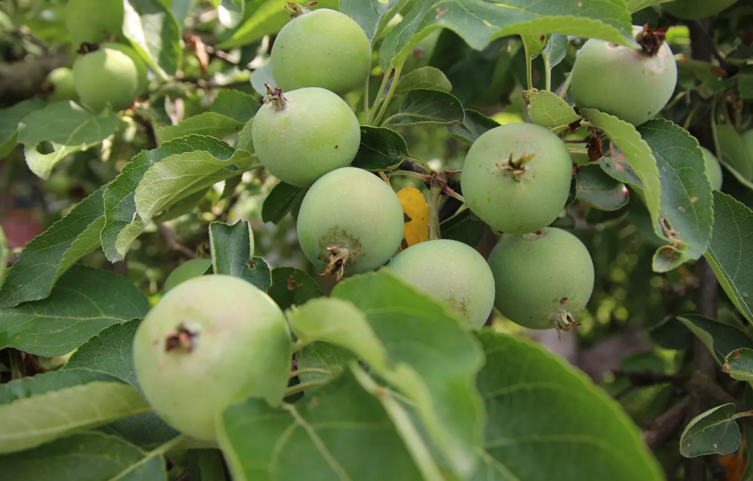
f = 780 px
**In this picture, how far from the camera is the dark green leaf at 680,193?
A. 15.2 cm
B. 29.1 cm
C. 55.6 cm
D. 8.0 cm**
B

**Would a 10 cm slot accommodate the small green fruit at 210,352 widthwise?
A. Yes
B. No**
A

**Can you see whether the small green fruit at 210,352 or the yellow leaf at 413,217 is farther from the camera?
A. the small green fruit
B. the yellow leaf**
B

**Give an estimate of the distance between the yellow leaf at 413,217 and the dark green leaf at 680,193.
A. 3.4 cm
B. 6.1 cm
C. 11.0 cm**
C

